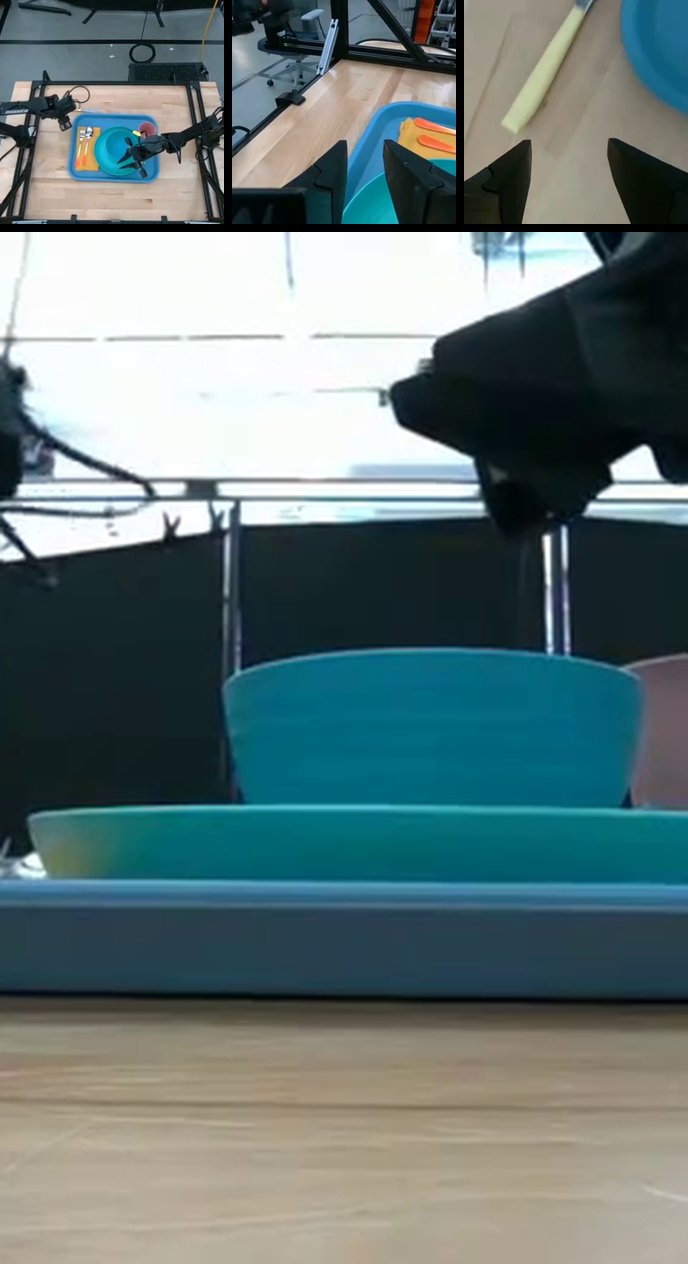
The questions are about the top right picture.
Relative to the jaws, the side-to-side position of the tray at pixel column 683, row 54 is 3 inches right.
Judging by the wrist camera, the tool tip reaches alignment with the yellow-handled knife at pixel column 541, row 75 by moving up.
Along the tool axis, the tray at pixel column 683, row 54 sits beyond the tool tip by 2 inches.
